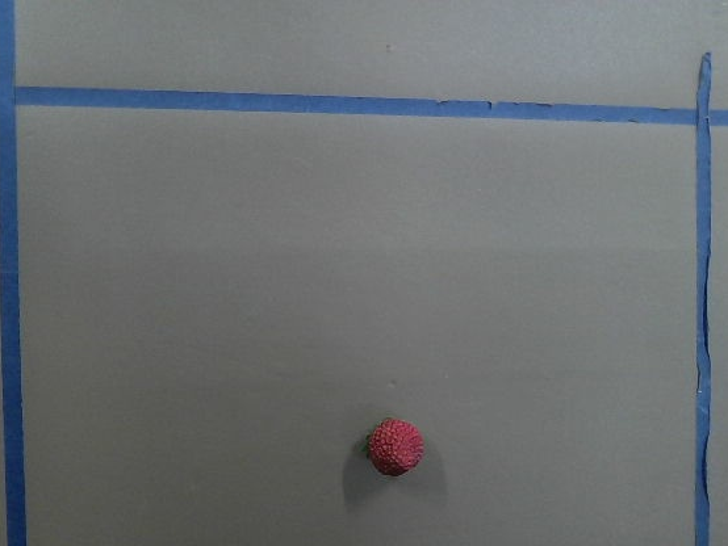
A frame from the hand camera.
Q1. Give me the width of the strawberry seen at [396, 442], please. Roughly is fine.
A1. 3 cm

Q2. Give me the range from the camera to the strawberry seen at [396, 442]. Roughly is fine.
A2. 32 cm

